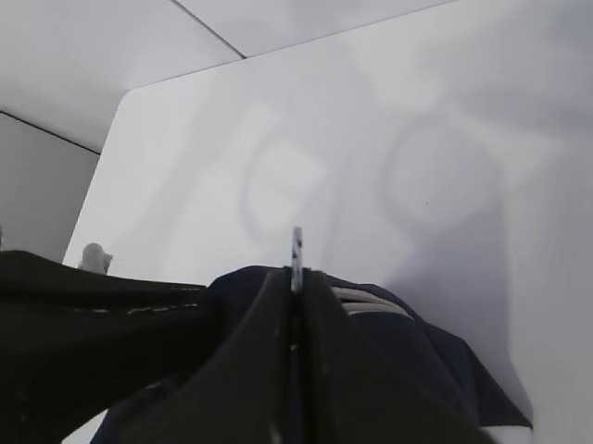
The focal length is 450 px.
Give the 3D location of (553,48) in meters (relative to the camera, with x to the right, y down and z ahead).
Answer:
(0.182, -0.112, 0.328)

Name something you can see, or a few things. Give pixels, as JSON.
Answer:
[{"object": "metal pull ring", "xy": [297, 252]}]

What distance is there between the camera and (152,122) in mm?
662

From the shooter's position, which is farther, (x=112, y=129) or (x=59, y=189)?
(x=59, y=189)

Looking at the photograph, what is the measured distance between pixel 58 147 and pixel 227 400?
3.639 ft

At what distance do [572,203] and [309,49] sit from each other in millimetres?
313

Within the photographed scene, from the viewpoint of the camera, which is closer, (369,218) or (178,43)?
(369,218)

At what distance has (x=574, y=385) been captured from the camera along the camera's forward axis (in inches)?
10.16

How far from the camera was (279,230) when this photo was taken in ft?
1.432

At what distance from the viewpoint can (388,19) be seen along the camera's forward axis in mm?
439

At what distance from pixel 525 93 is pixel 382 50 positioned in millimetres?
147

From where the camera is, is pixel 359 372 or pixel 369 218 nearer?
pixel 359 372

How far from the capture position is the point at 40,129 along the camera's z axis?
1001 mm

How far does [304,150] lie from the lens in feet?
1.482

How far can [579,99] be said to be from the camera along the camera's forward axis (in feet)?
1.005

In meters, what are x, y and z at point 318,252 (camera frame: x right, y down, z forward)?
(0.017, 0.041, 0.399)

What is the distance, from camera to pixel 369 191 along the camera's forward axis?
387 mm

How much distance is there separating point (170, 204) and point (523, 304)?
0.414m
